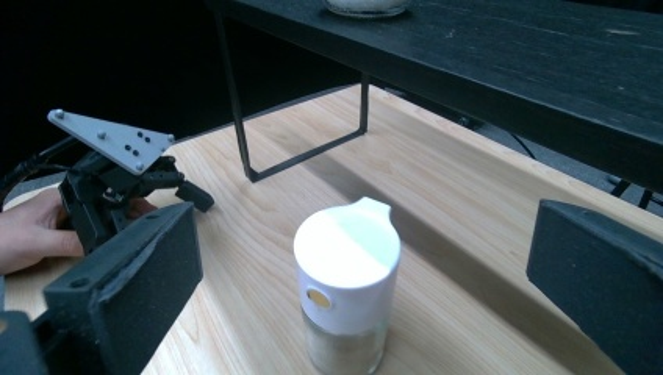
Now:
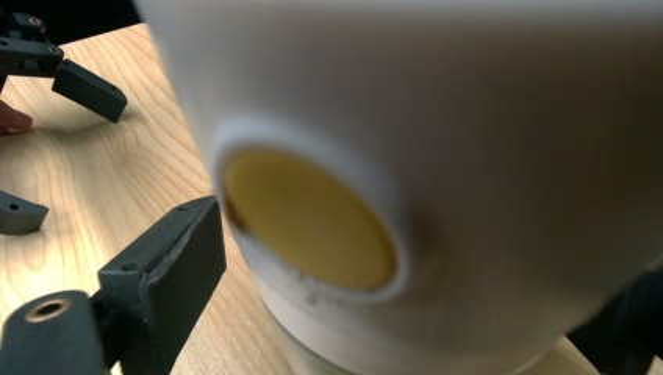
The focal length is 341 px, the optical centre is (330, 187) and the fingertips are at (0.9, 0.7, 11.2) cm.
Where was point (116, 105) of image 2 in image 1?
[208, 204]
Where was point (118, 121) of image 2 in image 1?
[206, 211]
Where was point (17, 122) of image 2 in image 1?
[149, 211]
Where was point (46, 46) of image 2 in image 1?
[176, 173]
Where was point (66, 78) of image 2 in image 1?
[185, 190]
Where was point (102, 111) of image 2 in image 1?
[199, 207]
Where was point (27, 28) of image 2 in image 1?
[168, 164]
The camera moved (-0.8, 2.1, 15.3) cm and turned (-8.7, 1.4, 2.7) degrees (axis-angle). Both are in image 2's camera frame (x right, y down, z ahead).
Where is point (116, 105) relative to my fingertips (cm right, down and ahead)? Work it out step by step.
In image 1: (208, 204)
Lens distortion: small
With the camera's turn undone = (208, 204) rotated by (8.7, -1.4, -2.7) degrees = (198, 158)
Parallax in x = 198 − 116 = 82 px
Pixels from centre = 198 − 330 = -132 px
Depth = (focal length × move right − pixels from centre × move ahead) ÷ parallax = (341 × (-0.8) − (-132) × 15.3) ÷ 82 = (-272.8 − (-2019.6)) ÷ 82 = 1746.8 ÷ 82 = 21.3 cm
Right of the camera ≈ -13.5 cm
Down from the camera ≈ -5.2 cm
Offset = (right, down, depth) − fingertips = (-13.5, -5.2, 21.3) − (0.9, 0.7, 11.2) = (-14.4, -5.9, 10.1) cm
Between the fingers? no
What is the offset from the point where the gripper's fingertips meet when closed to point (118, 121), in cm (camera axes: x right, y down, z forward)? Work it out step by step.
In image 1: (206, 211)
Lens distortion: small
With the camera's turn undone = (206, 211) rotated by (8.7, -1.4, -2.7) degrees = (197, 165)
Parallax in x = 197 − 118 = 79 px
Pixels from centre = 197 − 330 = -133 px
Depth = (focal length × move right − pixels from centre × move ahead) ÷ parallax = (341 × (-0.8) − (-133) × 15.3) ÷ 79 = (-272.8 − (-2034.9)) ÷ 79 = 1762.1 ÷ 79 = 22.3 cm
Right of the camera ≈ -14.0 cm
Down from the camera ≈ -4.4 cm
Offset = (right, down, depth) − fingertips = (-14.0, -4.4, 22.3) − (0.9, 0.7, 11.2) = (-14.9, -5.1, 11.1) cm
Between the fingers? no
